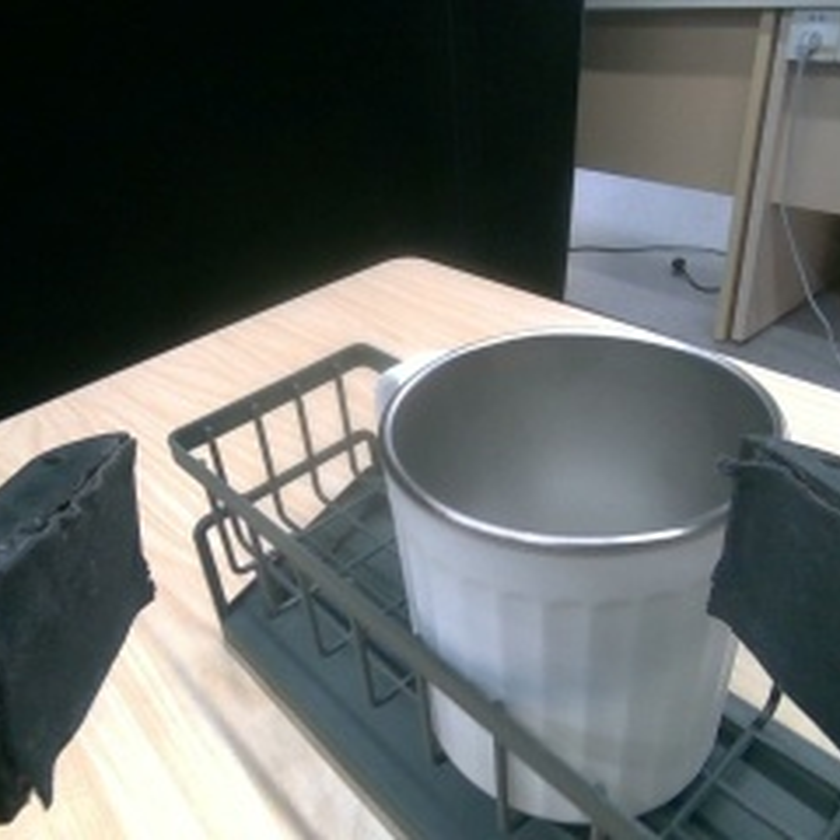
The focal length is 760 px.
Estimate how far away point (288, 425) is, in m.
0.460
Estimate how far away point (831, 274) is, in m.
1.786
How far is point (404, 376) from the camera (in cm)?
29.1
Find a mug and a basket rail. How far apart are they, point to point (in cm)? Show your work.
Mug: pixel (572, 561), depth ≈ 13.7 cm
Basket rail: pixel (320, 526), depth ≈ 30.7 cm
Gap across the image ≈ 5.7 cm
Depth gap = 30.7 − 13.7 = 17.0 cm
Total distance = √(gap across the image² + depth gap²) = √(5.7² + 17.0²) = 17.9 cm
